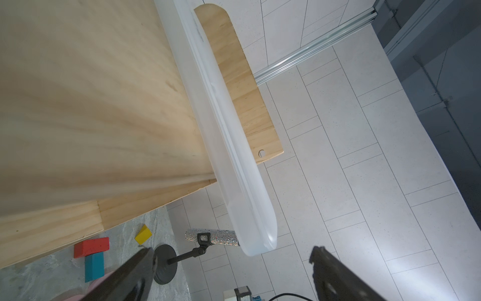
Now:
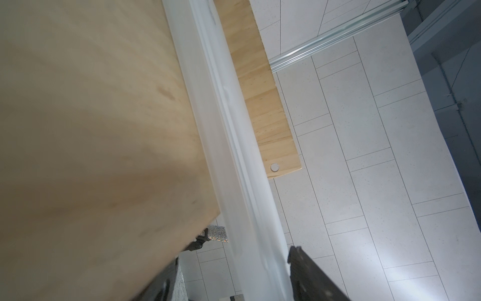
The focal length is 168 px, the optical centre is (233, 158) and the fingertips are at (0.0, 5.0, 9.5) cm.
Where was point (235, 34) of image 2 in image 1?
[222, 48]
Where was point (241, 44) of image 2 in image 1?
[227, 56]
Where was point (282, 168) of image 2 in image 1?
[267, 153]
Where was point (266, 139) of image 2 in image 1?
[252, 130]
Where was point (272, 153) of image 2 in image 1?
[259, 141]
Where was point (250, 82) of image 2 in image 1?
[236, 85]
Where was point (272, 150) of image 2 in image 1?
[258, 139]
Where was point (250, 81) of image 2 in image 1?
[236, 84]
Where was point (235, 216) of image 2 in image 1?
[227, 180]
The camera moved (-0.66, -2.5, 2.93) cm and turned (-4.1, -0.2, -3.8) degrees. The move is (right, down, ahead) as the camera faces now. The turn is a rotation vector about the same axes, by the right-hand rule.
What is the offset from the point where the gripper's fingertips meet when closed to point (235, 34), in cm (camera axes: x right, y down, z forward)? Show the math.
Same point in image 1: (222, 48)
Lens distortion: small
With the camera's turn undone = (222, 48) rotated by (4.1, 0.2, 3.8) degrees = (230, 29)
Disparity in x = 230 − 235 = -5 px, too small to triangulate
Depth ≈ 16.8 cm
Right of the camera ≈ 0.2 cm
Down from the camera ≈ -11.6 cm
Offset = (right, down, depth) − fingertips = (0.2, -11.6, 16.8) − (0.0, 5.0, 9.5) = (0.2, -16.6, 7.3) cm
Between the fingers? no
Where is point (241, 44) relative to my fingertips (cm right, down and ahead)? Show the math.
Same point in image 1: (227, 56)
Lens distortion: small
With the camera's turn undone = (227, 56) rotated by (4.1, 0.2, 3.8) degrees = (235, 39)
Disparity in x = 235 − 241 = -6 px, too small to triangulate
Depth ≈ 16.7 cm
Right of the camera ≈ 0.8 cm
Down from the camera ≈ -10.6 cm
Offset = (right, down, depth) − fingertips = (0.8, -10.6, 16.7) − (0.0, 5.0, 9.5) = (0.8, -15.6, 7.2) cm
Between the fingers? no
